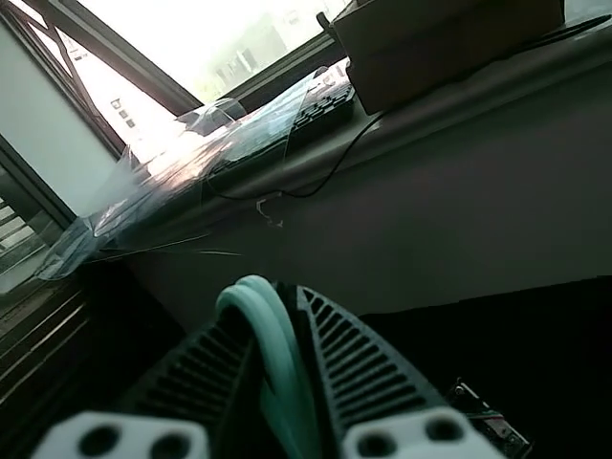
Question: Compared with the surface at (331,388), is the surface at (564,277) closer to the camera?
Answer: No

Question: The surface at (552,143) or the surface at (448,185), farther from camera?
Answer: The surface at (448,185)

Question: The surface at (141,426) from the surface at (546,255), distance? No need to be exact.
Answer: 0.47 m

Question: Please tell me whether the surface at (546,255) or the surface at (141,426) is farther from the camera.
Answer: The surface at (546,255)

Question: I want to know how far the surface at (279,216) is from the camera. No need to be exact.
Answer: 0.53 m

